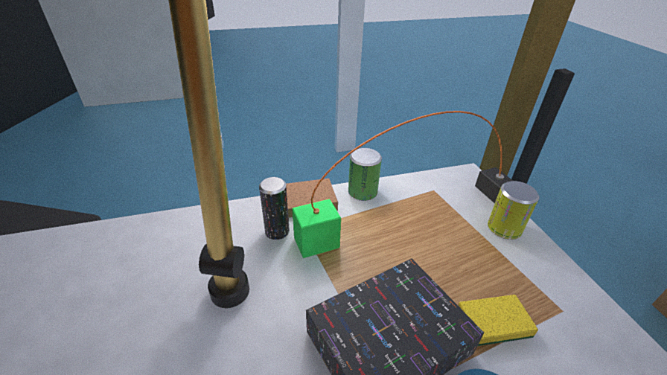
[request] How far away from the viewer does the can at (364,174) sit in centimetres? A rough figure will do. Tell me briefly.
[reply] In camera coordinates, the can at (364,174) has a depth of 84 centimeters.
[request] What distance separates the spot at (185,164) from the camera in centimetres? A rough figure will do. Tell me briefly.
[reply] The depth of the spot at (185,164) is 221 centimeters.
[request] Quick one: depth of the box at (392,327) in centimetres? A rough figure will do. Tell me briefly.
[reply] In camera coordinates, the box at (392,327) has a depth of 56 centimeters.
